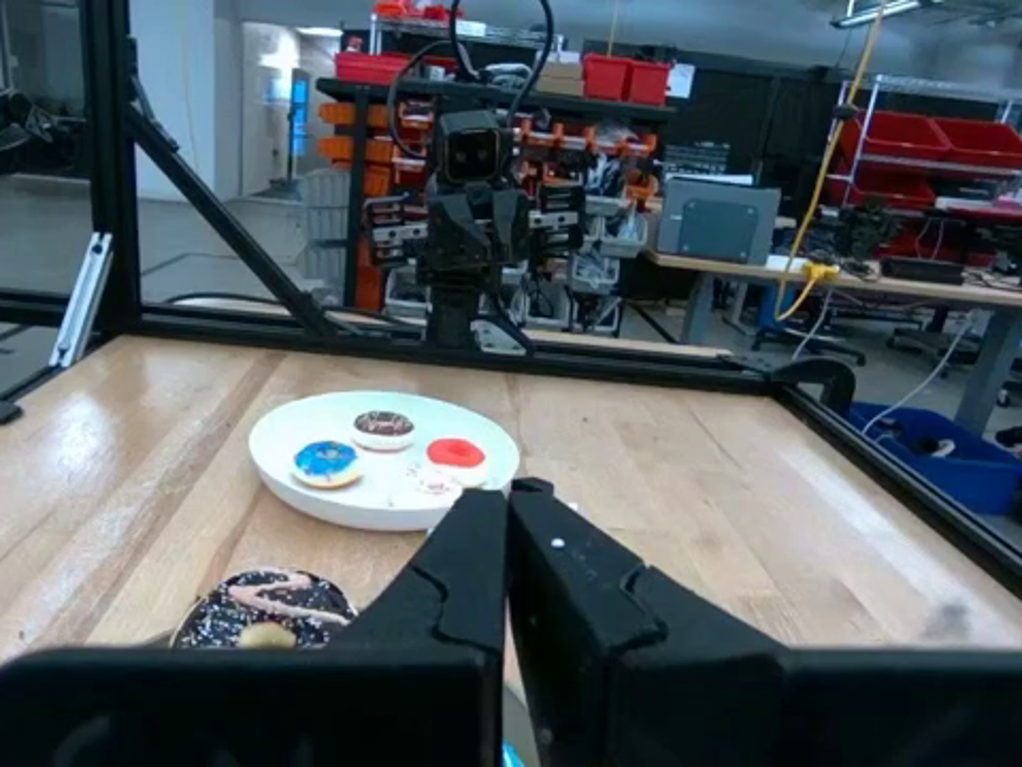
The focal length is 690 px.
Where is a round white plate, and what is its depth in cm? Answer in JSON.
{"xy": [369, 503], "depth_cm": 43.6}
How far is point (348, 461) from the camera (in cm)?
46.9
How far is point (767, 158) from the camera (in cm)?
359.7
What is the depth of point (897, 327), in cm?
372.3
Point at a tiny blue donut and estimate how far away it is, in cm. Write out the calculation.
Location: (326, 459)
Endpoints: (294, 464), (354, 464)
Apparent size = 354 - 294 = 60 px
Physical size ≈ 3.9 cm
Depth = focal length · physical size / apparent size = 690 · 3.9 / 60 = 44.9 cm
